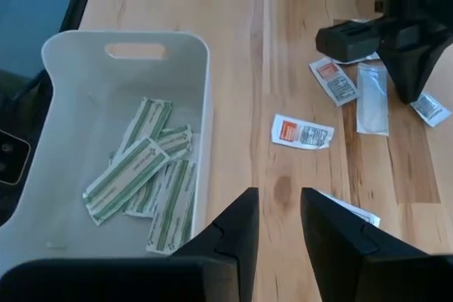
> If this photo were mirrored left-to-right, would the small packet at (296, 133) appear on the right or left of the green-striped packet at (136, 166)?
left
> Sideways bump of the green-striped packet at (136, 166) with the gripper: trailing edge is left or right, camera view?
right
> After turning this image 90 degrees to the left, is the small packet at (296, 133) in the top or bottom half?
top
